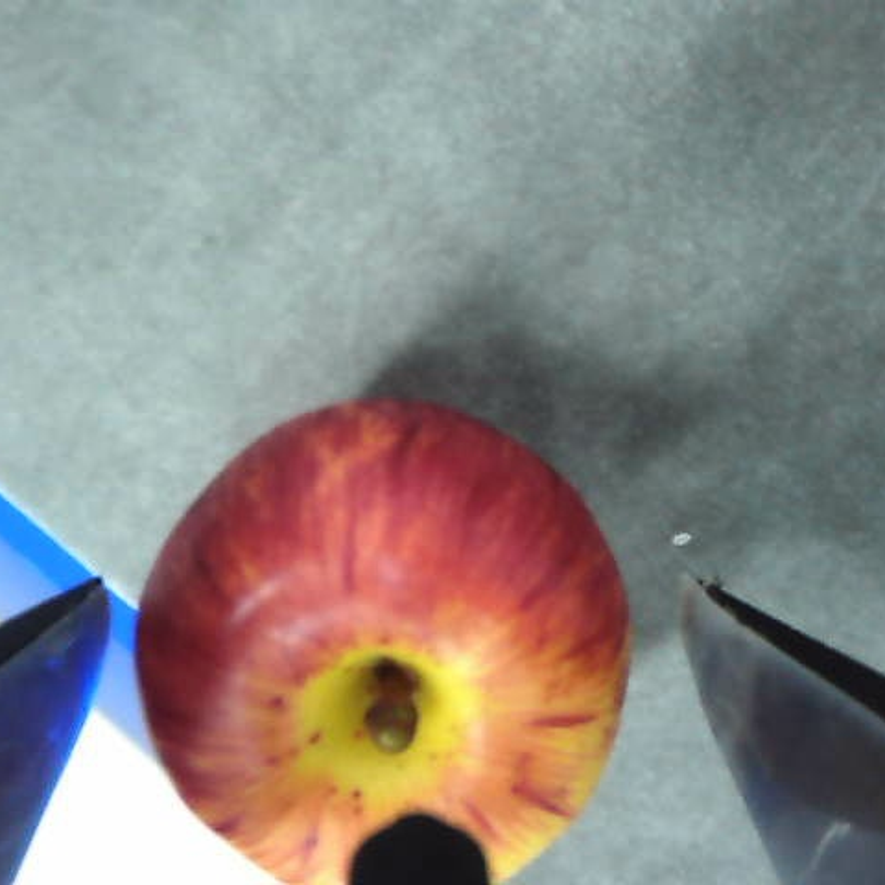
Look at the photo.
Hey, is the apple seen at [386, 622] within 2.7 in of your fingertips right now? yes
